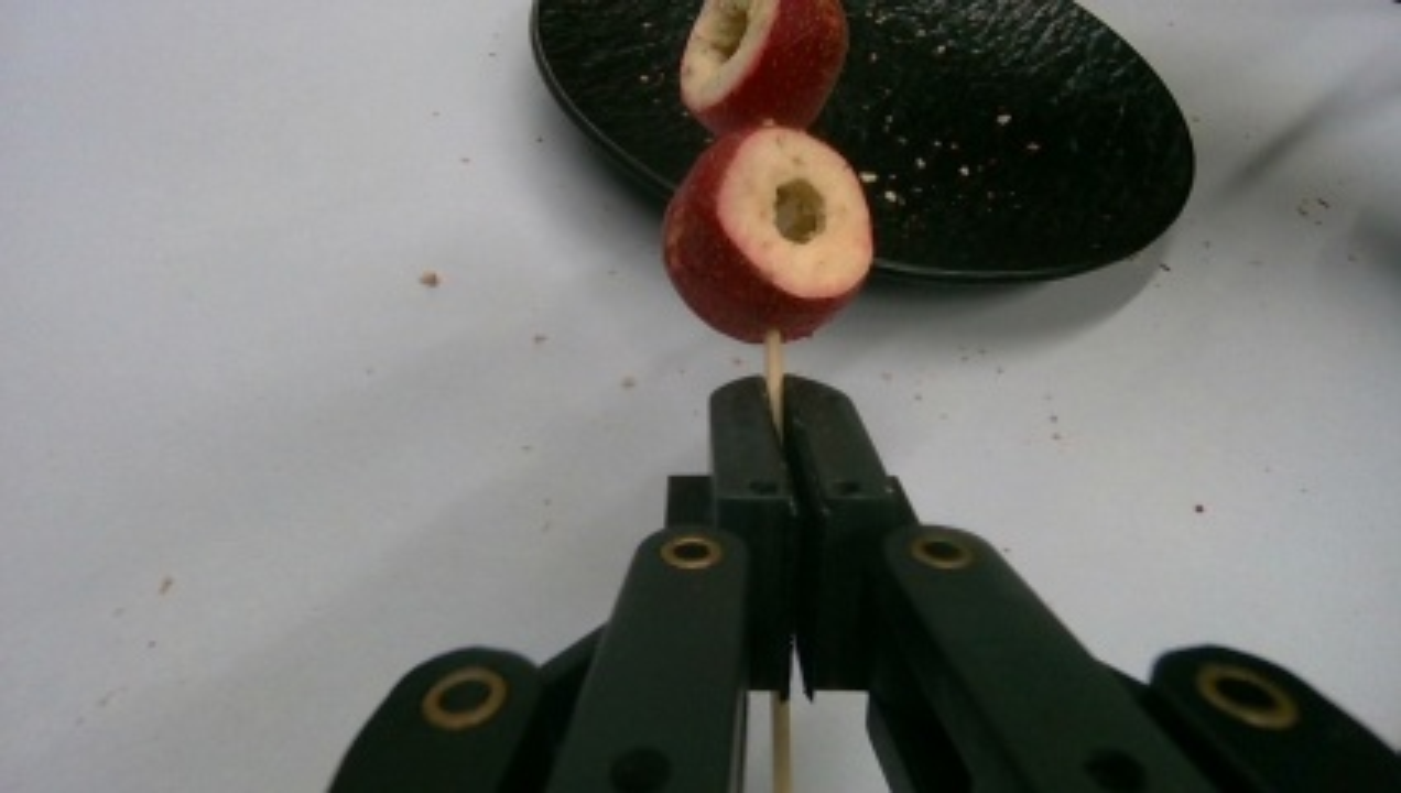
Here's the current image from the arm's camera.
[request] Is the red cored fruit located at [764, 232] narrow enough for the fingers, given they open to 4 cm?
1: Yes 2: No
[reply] 1
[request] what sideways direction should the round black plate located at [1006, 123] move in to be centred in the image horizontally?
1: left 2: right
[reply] 1
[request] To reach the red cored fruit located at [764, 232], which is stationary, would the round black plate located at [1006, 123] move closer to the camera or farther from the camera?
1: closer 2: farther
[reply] 1
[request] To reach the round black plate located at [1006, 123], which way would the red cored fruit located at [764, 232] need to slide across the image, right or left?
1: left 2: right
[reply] 2
